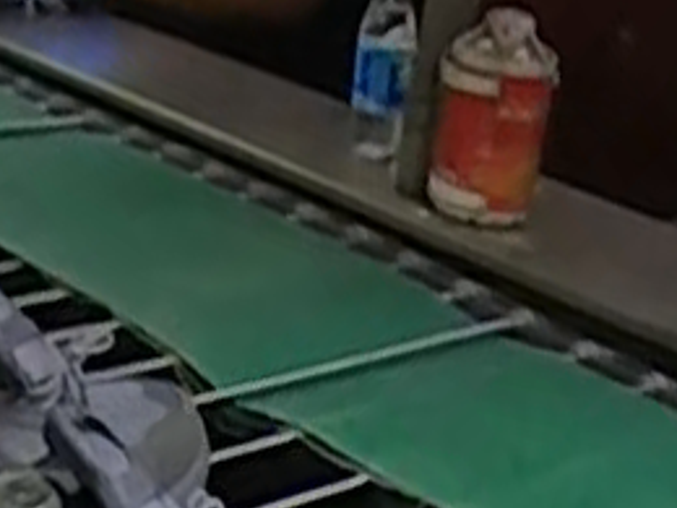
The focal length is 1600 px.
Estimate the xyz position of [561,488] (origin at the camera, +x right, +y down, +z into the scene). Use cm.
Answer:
(15.3, 16.1, 109.0)

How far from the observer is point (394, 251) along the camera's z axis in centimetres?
146.2

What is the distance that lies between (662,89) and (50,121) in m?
0.66

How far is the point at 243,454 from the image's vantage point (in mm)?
1076

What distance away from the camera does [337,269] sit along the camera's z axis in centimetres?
145.0

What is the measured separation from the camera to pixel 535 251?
1484mm

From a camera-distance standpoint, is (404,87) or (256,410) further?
(404,87)

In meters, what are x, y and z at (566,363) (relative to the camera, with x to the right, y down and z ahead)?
(0.188, 0.090, 1.311)

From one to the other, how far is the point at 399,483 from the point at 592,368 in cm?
29.7

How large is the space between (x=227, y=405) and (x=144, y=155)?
0.58 m

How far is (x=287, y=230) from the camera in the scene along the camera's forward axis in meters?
1.52

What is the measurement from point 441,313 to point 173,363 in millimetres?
269

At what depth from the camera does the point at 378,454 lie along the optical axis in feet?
3.72

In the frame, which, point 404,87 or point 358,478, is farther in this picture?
point 404,87

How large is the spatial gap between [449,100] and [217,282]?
0.27 m

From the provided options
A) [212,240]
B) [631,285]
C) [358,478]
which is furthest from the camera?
[212,240]

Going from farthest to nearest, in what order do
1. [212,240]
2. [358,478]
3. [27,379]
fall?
[212,240], [358,478], [27,379]

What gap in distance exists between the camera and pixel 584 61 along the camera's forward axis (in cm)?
155.5

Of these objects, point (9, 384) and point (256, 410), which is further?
point (256, 410)

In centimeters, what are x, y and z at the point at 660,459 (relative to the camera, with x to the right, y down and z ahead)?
(23.4, 15.0, 115.1)

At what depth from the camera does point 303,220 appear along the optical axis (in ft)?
5.01

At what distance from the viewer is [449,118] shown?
4.723ft

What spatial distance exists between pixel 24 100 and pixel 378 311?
0.60 meters
